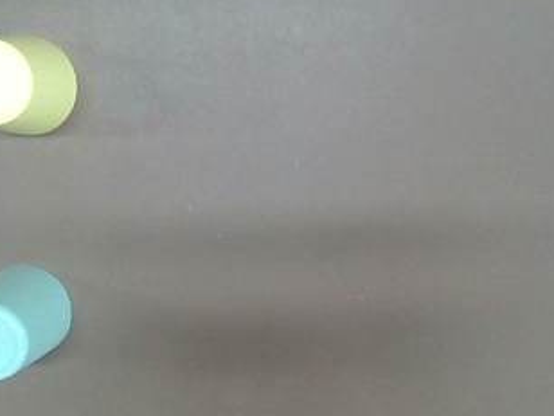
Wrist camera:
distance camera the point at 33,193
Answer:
545 millimeters
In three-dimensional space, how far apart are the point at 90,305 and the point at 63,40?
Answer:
210 millimeters
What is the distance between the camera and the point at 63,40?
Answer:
530 millimeters
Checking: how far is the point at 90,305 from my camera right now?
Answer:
559 millimeters
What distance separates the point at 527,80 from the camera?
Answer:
546 millimeters
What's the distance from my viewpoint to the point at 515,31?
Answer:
541 millimeters
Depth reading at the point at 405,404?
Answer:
579 millimeters
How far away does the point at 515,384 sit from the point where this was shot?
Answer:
580 millimeters
